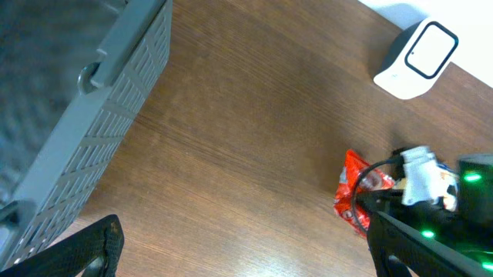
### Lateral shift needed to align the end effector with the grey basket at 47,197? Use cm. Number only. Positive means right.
-12.1

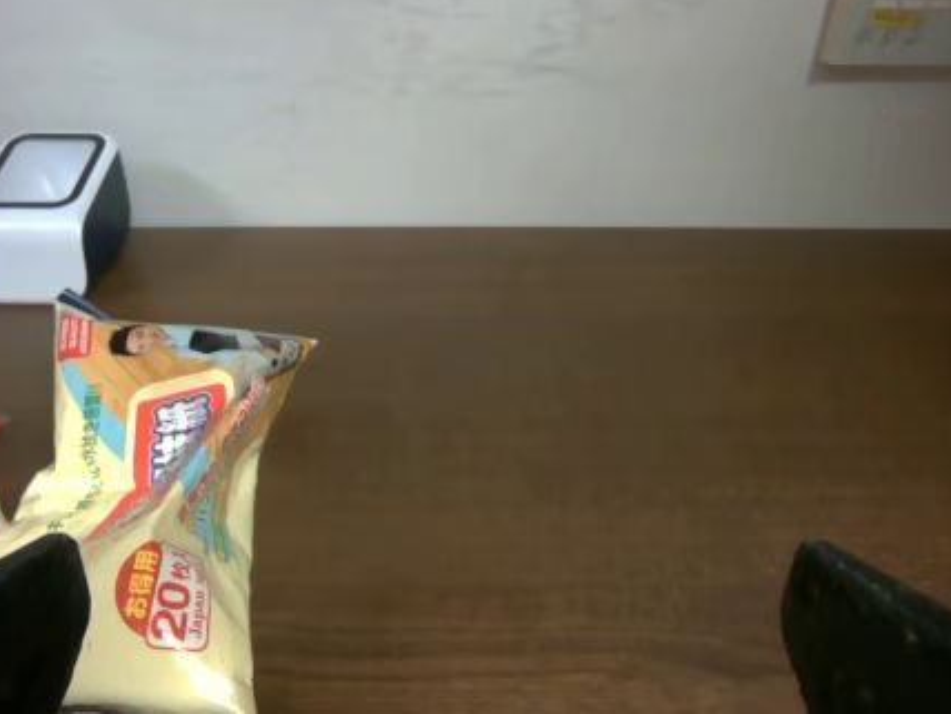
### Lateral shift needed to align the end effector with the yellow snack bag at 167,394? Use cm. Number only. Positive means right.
-12.4

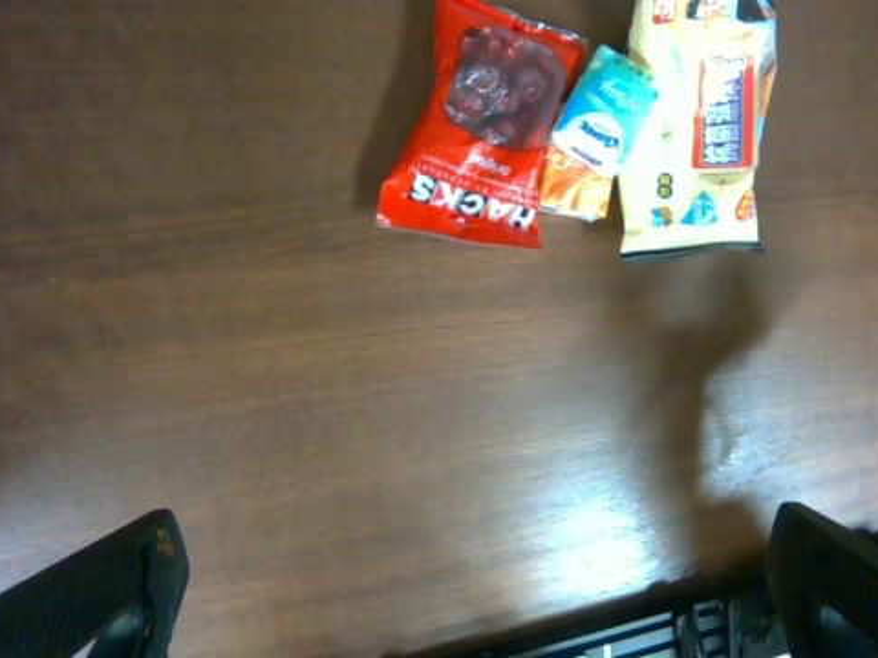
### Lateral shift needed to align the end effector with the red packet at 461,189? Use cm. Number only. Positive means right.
-1.3

